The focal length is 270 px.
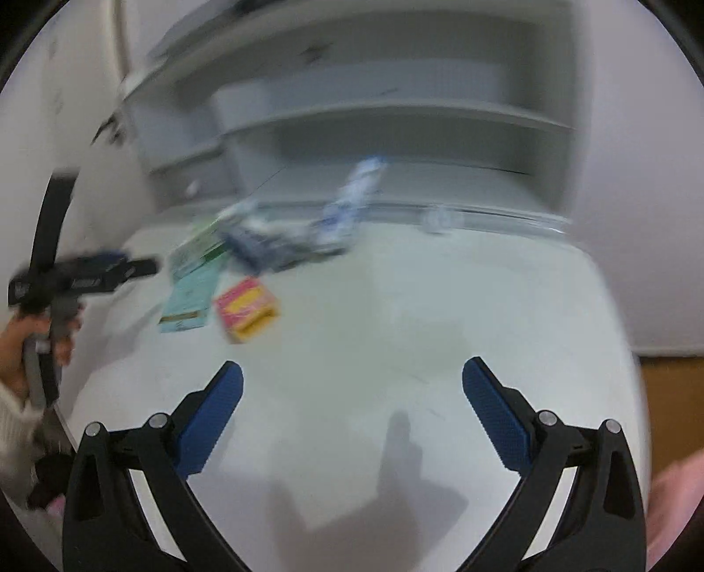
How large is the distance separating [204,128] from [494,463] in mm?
699

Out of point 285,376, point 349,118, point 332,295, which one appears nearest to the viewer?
point 285,376

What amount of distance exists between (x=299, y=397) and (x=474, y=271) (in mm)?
185

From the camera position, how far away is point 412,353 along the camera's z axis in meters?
0.182

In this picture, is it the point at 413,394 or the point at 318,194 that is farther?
the point at 318,194

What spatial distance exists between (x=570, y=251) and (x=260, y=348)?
13.14 inches

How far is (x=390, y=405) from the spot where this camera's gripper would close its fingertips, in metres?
0.050

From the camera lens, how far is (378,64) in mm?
310

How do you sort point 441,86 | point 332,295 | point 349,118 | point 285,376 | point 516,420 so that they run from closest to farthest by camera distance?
point 516,420 → point 285,376 → point 332,295 → point 441,86 → point 349,118

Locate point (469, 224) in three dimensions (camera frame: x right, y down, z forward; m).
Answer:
(0.137, -0.076, 0.289)

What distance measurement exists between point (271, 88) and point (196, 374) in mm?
470

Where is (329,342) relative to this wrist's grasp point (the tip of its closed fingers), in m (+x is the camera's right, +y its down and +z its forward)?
(-0.019, 0.003, 0.071)

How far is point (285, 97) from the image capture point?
0.382 m

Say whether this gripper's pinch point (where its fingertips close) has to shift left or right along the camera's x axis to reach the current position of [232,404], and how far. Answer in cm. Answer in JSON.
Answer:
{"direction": "left", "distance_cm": 4.8}

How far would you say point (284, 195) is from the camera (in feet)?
1.431

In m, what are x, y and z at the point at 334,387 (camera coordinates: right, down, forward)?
(-0.012, 0.065, 0.171)

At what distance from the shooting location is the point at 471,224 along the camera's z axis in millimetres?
290

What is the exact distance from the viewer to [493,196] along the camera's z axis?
0.337 m

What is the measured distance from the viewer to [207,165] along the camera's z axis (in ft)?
1.203

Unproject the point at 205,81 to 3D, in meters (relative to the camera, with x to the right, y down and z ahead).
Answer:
(-0.304, -0.431, 0.370)

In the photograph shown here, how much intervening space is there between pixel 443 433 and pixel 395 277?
0.471 ft

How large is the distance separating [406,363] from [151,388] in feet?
0.720

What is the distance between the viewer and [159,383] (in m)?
0.184

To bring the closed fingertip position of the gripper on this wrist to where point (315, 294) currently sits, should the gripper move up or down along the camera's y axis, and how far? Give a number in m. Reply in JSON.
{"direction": "up", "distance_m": 0.032}

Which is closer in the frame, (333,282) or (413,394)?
(413,394)

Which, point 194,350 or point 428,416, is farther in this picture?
point 194,350

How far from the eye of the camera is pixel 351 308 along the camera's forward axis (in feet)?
0.730
